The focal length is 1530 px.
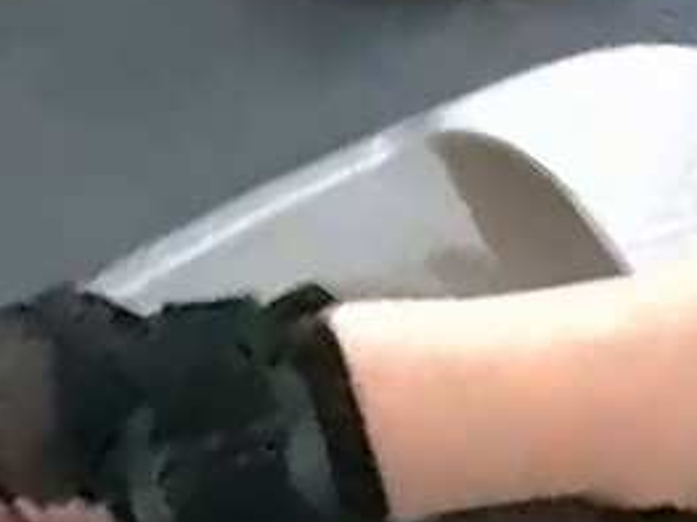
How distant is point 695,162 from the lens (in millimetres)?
468

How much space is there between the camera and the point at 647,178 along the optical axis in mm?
458

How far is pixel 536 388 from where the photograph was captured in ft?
0.98

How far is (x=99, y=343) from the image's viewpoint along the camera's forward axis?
28.7 centimetres

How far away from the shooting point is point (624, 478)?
0.31 metres

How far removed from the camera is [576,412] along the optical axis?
0.30 m

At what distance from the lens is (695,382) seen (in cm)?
30.6
